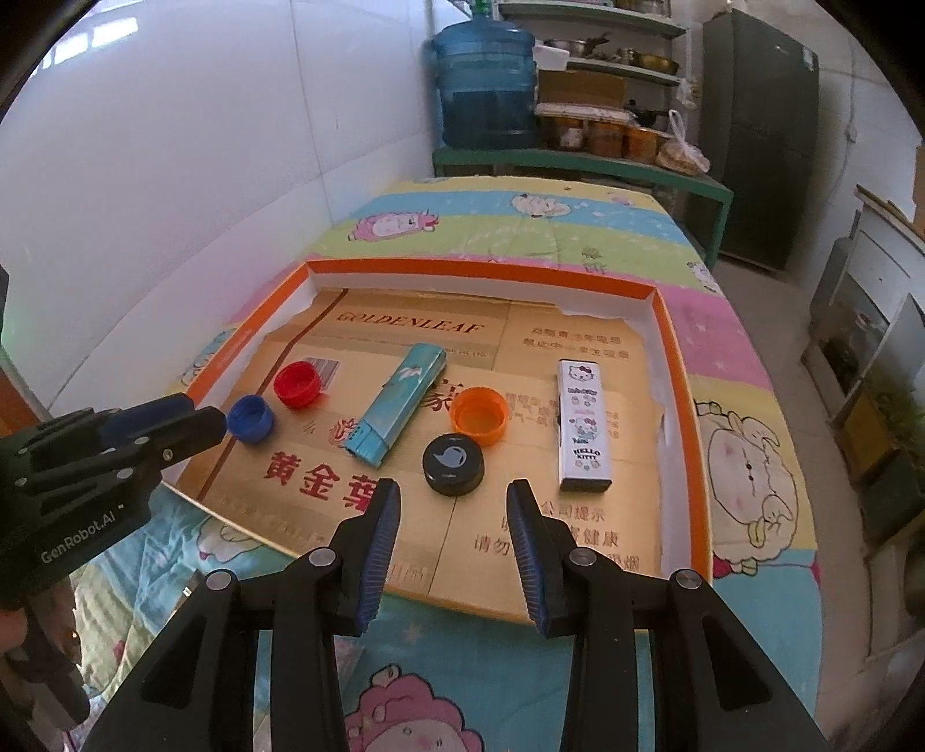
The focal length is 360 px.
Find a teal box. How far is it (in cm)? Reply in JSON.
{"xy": [399, 403], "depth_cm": 19.1}
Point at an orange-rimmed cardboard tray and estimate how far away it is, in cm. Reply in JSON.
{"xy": [676, 370], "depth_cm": 17.8}
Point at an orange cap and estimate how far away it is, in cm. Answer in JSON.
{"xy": [479, 416], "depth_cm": 19.0}
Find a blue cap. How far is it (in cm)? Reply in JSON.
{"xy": [251, 419], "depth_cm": 19.5}
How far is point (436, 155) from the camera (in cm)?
79.2
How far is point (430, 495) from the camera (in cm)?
16.9
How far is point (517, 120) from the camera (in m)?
0.72
